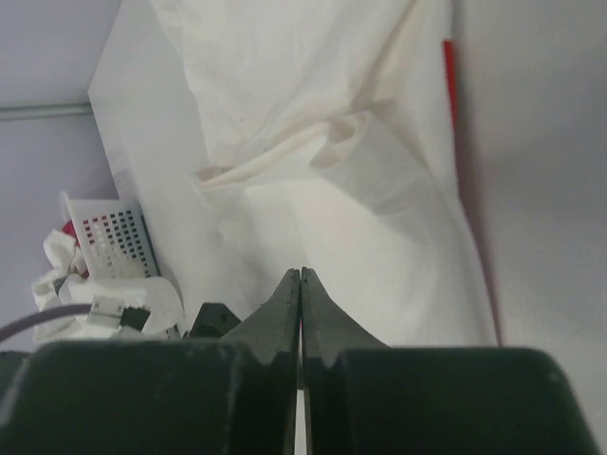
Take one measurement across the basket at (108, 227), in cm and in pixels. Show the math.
Real size ≈ 10.4 cm
Edges: (78, 242), (144, 224)
Size in the image = √((144 - 78)² + (242 - 224)²) = 68 px
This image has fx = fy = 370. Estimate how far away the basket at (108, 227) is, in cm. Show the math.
Distance = focal length × real size / size in the image = 370 × 10.4 / 68 = 56.6 cm
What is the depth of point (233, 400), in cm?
3.1
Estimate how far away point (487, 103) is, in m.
0.16
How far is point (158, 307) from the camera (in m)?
0.57
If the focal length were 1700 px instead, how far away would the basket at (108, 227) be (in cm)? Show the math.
Distance = focal length × real size / size in the image = 1700 × 10.4 / 68 = 260.0 cm
